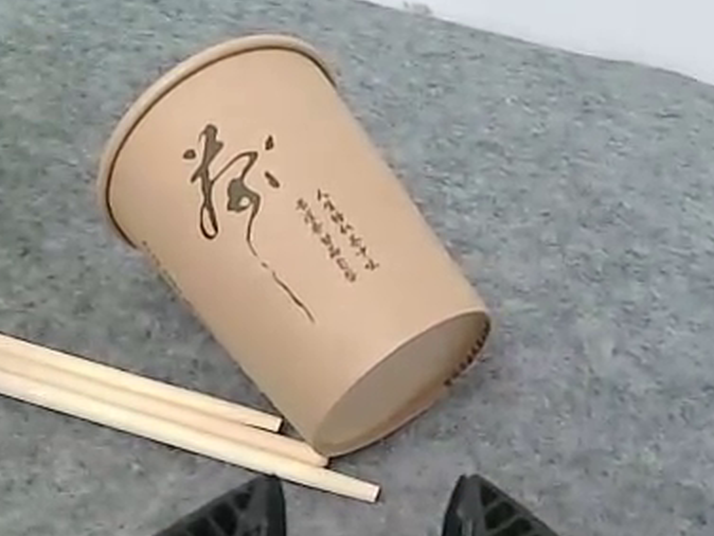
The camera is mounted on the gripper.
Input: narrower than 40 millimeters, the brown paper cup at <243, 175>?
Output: Nope.
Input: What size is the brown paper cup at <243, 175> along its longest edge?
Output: I'd put the brown paper cup at <243, 175> at 104 millimeters.
